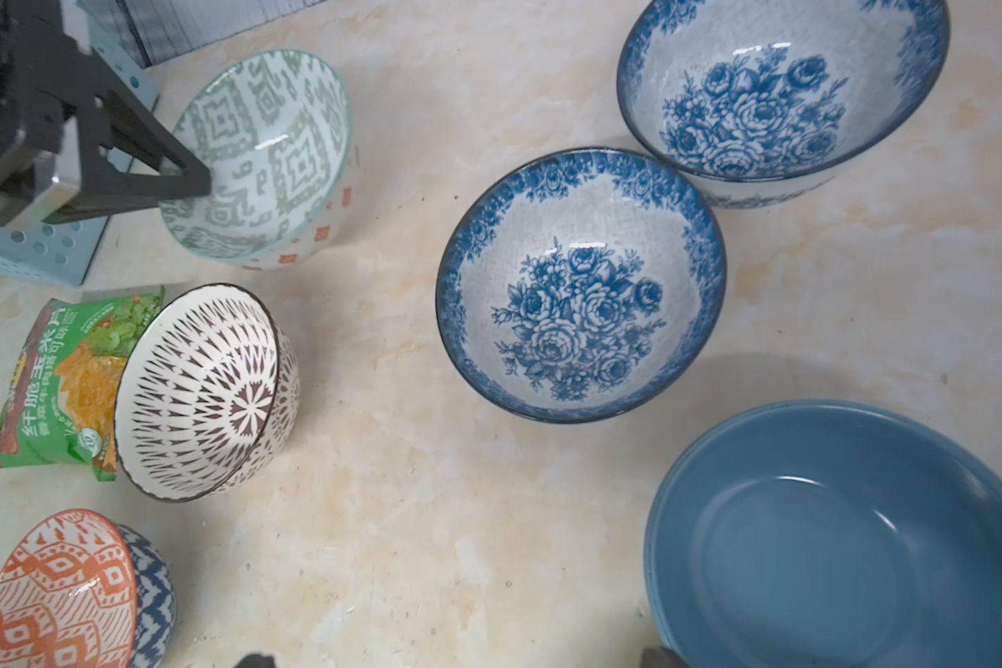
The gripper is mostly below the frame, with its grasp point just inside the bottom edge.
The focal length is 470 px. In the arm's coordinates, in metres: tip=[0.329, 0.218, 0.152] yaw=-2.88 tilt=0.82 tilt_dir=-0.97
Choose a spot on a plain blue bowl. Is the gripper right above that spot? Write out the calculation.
Plain blue bowl: pixel (859, 586)
Where the gripper would land: (553, 588)
Gap right in the picture ≈ 0.118 m
Gap up in the picture ≈ 0.005 m
Picture right, in the arm's axes = (cos(yaw), sin(yaw)) = (cos(-2.88), sin(-2.88)) = (-0.966, -0.259)
Picture up, in the arm's axes = (-sin(yaw), cos(yaw)) = (0.259, -0.966)
Move = gap right · picture right + gap up · picture up = 0.118 · (-0.966, -0.259) + 0.005 · (0.259, -0.966) = (-0.113, -0.035) m
New position = tip + move = (0.329, 0.218) + (-0.113, -0.035) = (0.216, 0.183) m
Distance to move = √((-0.113)² + (-0.035)²) = 0.118 m
Lined up (within 0.02 m)? 0.118 ≥ 0.02, so no
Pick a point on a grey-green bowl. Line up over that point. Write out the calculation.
Grey-green bowl: pixel (261, 154)
Where the gripper would land: (553, 588)
Gap right in the picture ≈ -0.154 m
Gap up in the picture ≈ 0.229 m
Picture right, in the arm's axes = (cos(yaw), sin(yaw)) = (cos(-2.88), sin(-2.88)) = (-0.966, -0.259)
Picture up, in the arm's axes = (-sin(yaw), cos(yaw)) = (0.259, -0.966)
Move = gap right · picture right + gap up · picture up = -0.154 · (-0.966, -0.259) + 0.229 · (0.259, -0.966) = (0.208, -0.181) m
New position = tip + move = (0.329, 0.218) + (0.208, -0.181) = (0.537, 0.037) m
Distance to move = √(0.208² + (-0.181)²) = 0.276 m
Lined up already (within 0.02 m)? 0.276 ≥ 0.02, so no
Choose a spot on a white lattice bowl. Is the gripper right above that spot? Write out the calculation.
White lattice bowl: pixel (206, 391)
Where the gripper would land: (553, 588)
Gap right in the picture ≈ -0.190 m
Gap up in the picture ≈ 0.096 m
Picture right, in the arm's axes = (cos(yaw), sin(yaw)) = (cos(-2.88), sin(-2.88)) = (-0.966, -0.259)
Picture up, in the arm's axes = (-sin(yaw), cos(yaw)) = (0.259, -0.966)
Move = gap right · picture right + gap up · picture up = -0.190 · (-0.966, -0.259) + 0.096 · (0.259, -0.966) = (0.208, -0.044) m
New position = tip + move = (0.329, 0.218) + (0.208, -0.044) = (0.537, 0.174) m
Distance to move = √(0.208² + (-0.044)²) = 0.213 m
Lined up (within 0.02 m)? 0.213 ≥ 0.02, so no
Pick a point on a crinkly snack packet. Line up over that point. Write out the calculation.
Crinkly snack packet: pixel (65, 384)
Where the gripper would land: (553, 588)
Gap right in the picture ≈ -0.300 m
Gap up in the picture ≈ 0.108 m
Picture right, in the arm's axes = (cos(yaw), sin(yaw)) = (cos(-2.88), sin(-2.88)) = (-0.966, -0.259)
Picture up, in the arm's axes = (-sin(yaw), cos(yaw)) = (0.259, -0.966)
Move = gap right · picture right + gap up · picture up = -0.300 · (-0.966, -0.259) + 0.108 · (0.259, -0.966) = (0.318, -0.027) m
New position = tip + move = (0.329, 0.218) + (0.318, -0.027) = (0.647, 0.191) m
Distance to move = √(0.318² + (-0.027)²) = 0.319 m
Lined up already (within 0.02 m)? 0.319 ≥ 0.02, so no
